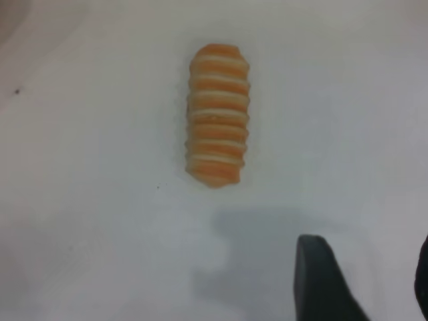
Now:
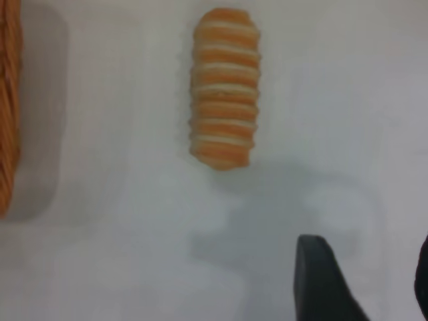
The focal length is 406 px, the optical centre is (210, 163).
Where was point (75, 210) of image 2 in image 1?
[80, 224]
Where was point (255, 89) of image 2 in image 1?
[244, 113]
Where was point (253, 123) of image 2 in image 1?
[243, 144]
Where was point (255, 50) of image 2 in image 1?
[244, 80]
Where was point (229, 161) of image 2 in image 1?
[221, 177]
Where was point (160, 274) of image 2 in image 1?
[158, 284]
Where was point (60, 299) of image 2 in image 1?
[63, 308]
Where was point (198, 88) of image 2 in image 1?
[194, 112]
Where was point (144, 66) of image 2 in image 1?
[145, 94]
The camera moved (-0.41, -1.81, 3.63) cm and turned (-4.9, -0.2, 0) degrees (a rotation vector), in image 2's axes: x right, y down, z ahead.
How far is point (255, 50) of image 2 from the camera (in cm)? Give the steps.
Match in image 1: (244, 80)
Lens distortion: small
Corrected for the turn = (244, 80) rotated by (4.9, 0.2, 0) degrees = (246, 43)
Disparity in x = 246 − 255 = -9 px, too small to triangulate
Estimated depth ≈ 36.9 cm
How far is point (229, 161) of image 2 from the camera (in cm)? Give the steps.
Match in image 1: (221, 177)
Lens distortion: small
Corrected for the turn = (221, 177) rotated by (4.9, 0.2, 0) degrees = (222, 142)
Disparity in y = 142 − 161 = -19 px
Pixels from centre = 142 − 163 = -21 px
Depth = (focal length × move down − pixels from centre × move ahead) ÷ disparity = (406 × (-1.81) − (-21) × 3.63) ÷ (-19) = (-734.86 − (-76.23)) ÷ (-19) = -658.63 ÷ (-19) = 34.7 cm
